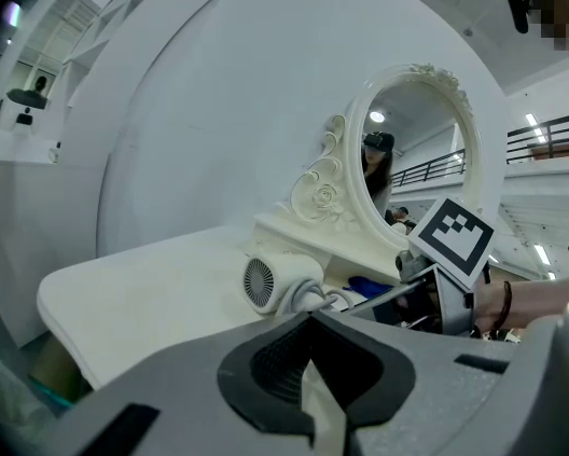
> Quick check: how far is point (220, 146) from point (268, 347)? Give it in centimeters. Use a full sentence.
Measured point to point, point (220, 146) and point (268, 347) are 52.9 centimeters apart.
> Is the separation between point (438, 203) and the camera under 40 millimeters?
no
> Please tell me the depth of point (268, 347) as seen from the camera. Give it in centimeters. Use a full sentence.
The estimated depth of point (268, 347) from the camera is 6.4 centimeters.
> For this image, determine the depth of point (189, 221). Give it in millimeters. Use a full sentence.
From the lens, point (189, 221) is about 503 millimeters away.
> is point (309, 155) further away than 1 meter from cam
no
